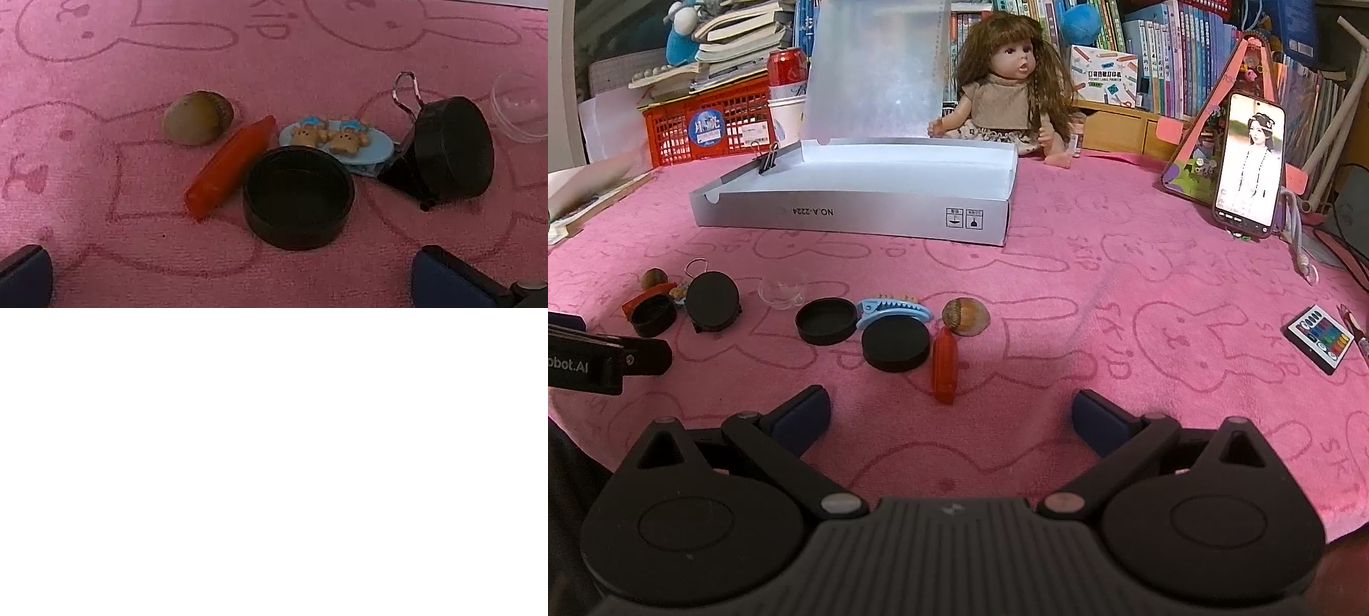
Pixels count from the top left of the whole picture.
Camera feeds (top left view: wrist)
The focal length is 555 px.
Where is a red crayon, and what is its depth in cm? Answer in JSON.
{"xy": [228, 165], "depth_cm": 17.5}
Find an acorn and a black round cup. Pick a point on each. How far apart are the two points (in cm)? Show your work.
Acorn: pixel (197, 117), depth ≈ 18.8 cm
Black round cup: pixel (298, 197), depth ≈ 17.0 cm
Offset across the image ≈ 4.1 cm
Depth offset = 18.8 - 17.0 = 1.8 cm
Straight-line distance = sqrt(offset across the image^2 + depth offset^2) = sqrt(4.1^2 + 1.8^2) = 4.5 cm
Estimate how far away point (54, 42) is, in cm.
24.5
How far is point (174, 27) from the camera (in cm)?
25.4
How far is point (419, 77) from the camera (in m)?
0.229
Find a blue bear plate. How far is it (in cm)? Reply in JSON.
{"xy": [335, 137], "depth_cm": 18.4}
